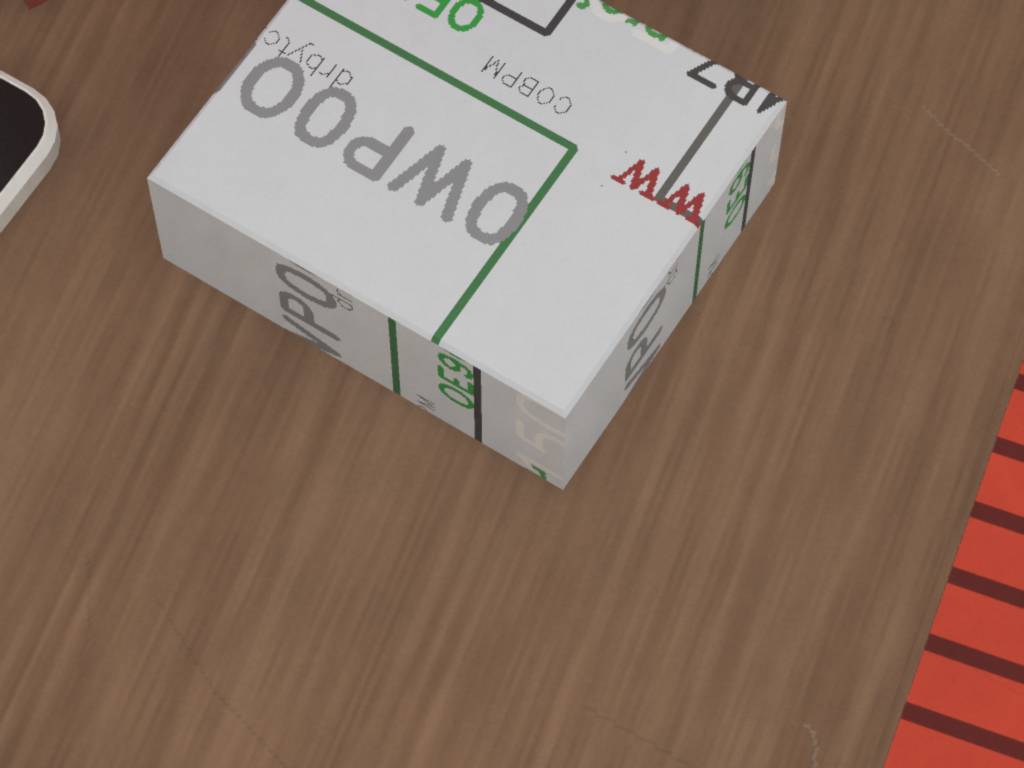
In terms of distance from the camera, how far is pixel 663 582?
0.56 meters

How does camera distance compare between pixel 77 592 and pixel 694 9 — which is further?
pixel 694 9

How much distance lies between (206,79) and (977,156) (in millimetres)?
146

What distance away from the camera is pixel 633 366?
1.873 ft

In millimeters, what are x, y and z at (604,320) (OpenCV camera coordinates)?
(16, -11, 551)

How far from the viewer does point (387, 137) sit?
56.7 centimetres

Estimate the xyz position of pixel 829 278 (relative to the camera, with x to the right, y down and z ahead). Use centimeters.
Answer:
(5.8, -1.9, 59.0)

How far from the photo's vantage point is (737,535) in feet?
1.86

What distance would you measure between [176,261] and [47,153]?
3.2cm

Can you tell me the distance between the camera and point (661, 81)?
57.2cm

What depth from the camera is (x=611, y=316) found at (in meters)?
0.55

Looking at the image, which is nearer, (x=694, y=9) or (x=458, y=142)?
(x=458, y=142)

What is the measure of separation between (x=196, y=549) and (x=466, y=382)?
0.06 metres

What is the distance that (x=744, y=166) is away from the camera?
568 mm

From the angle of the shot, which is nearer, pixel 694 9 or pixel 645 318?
pixel 645 318

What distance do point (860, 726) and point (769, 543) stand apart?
0.04 m

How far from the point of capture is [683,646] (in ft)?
1.83
